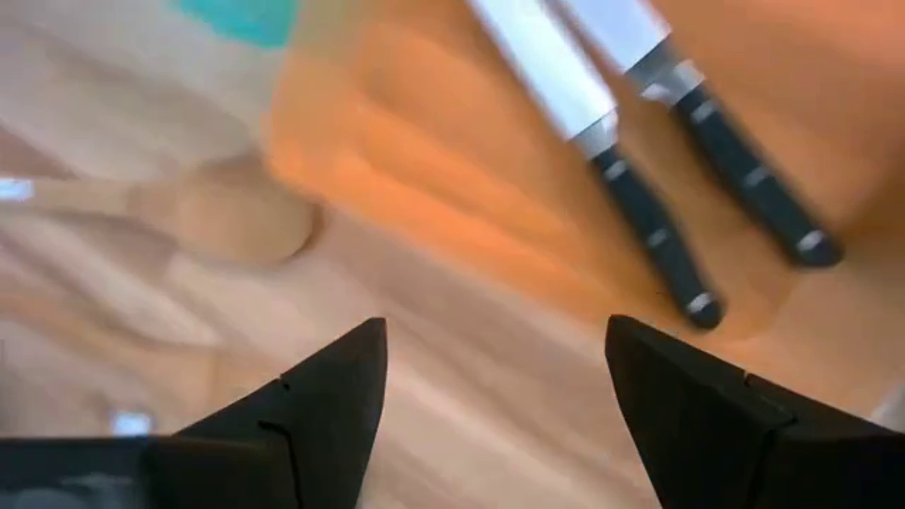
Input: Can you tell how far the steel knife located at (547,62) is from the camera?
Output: 0.216 m
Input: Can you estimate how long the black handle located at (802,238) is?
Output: 0.098 m
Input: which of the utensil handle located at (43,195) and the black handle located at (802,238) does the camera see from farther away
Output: the utensil handle
